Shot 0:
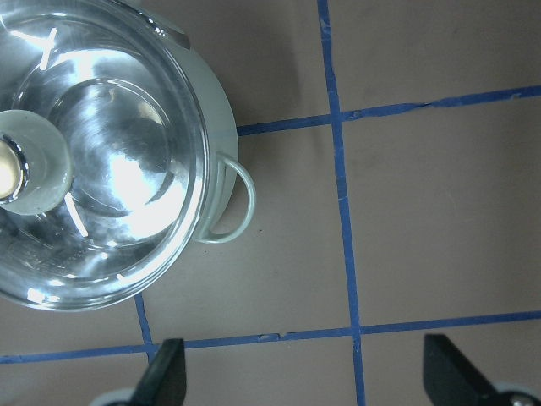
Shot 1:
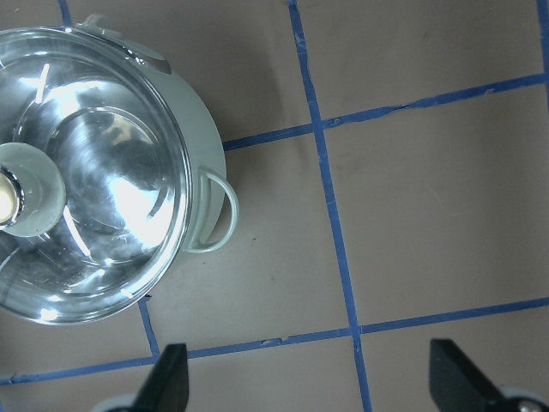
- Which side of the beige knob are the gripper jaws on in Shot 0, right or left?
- Right.
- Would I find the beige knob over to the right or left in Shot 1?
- Left.
